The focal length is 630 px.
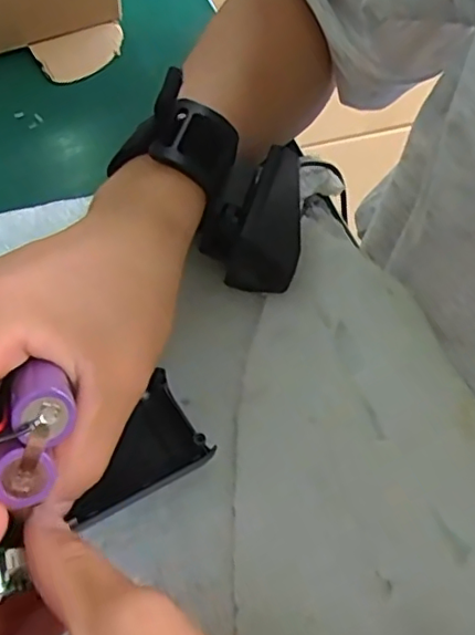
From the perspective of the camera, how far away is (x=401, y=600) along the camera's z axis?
22.0cm

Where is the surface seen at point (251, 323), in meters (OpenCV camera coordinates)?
(0.005, 0.002, 0.277)

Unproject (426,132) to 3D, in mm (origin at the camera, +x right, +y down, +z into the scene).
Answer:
(103, -102, 347)

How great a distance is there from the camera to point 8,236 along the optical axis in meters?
0.30

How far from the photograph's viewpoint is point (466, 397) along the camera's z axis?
265 mm

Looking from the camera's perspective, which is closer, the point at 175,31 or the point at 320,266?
the point at 320,266

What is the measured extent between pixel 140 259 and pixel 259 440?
0.08 m

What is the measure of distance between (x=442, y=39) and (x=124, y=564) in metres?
0.28

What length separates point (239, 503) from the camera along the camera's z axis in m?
0.24

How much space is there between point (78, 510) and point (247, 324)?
0.10 m

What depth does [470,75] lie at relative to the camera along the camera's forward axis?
22.4 centimetres

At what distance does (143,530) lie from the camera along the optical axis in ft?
0.76

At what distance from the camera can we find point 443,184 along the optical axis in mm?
257

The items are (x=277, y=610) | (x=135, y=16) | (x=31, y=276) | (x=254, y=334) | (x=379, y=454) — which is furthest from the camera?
(x=135, y=16)

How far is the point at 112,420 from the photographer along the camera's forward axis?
0.681 feet

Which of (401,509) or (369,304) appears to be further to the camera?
(369,304)

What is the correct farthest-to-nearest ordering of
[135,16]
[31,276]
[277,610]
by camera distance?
1. [135,16]
2. [277,610]
3. [31,276]

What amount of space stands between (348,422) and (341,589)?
0.06 m

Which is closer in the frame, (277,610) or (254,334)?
(277,610)

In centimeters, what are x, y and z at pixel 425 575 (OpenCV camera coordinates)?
(6.0, 8.2, 22.4)

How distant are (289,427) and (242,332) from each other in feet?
0.15

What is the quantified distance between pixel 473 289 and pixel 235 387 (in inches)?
4.05

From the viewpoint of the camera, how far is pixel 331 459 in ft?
0.80
